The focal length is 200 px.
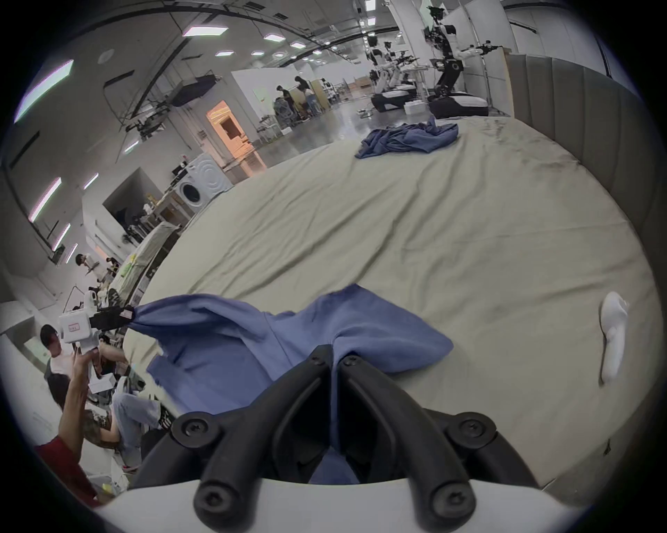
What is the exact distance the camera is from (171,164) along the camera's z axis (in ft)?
15.710

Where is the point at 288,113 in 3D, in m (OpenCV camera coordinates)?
(-1.435, -4.927, 5.012)

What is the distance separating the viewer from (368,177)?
0.494m

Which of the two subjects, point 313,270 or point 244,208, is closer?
point 313,270

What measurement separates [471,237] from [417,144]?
0.397 meters

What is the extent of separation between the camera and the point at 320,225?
43.2 centimetres

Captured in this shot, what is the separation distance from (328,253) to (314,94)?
23.536 ft

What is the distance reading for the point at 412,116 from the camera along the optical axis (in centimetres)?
223.5

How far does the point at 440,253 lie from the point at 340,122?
418.8cm

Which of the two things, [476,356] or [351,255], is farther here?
[351,255]

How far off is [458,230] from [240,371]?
0.417 metres

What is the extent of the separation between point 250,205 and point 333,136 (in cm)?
276.2

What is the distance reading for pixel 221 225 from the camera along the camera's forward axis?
72.1 centimetres

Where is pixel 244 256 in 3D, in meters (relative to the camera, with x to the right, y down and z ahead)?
(-0.230, -0.026, 0.479)

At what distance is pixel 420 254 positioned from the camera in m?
0.288

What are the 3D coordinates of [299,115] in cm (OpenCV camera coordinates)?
(-111.8, -501.2, 521.7)

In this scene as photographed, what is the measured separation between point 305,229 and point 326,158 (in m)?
0.464

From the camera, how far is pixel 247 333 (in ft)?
0.794

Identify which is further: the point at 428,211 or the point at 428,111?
the point at 428,111

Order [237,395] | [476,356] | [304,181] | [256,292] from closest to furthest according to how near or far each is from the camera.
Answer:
[476,356], [237,395], [256,292], [304,181]

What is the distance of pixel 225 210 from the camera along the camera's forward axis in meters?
0.841

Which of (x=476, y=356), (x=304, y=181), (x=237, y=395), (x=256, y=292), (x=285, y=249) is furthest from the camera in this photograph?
(x=304, y=181)

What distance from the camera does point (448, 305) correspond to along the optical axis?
0.226 m
